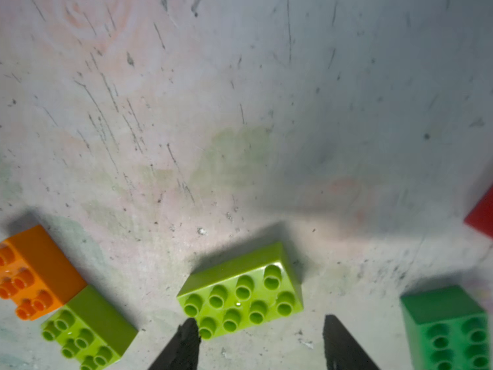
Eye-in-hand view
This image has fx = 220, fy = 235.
How far forward, along the gripper's axis, is the lime lego brick @ <93, 334> from the tips of the jaws? (in cm)
=> 2.8
How far forward, along the gripper's axis, is the green brick @ <244, 293> from the tips of the jaws? (in cm)
=> 2.2
How far forward, along the gripper's axis, is the orange brick @ <37, 278> from the tips of the jaws? (in cm)
=> 3.6
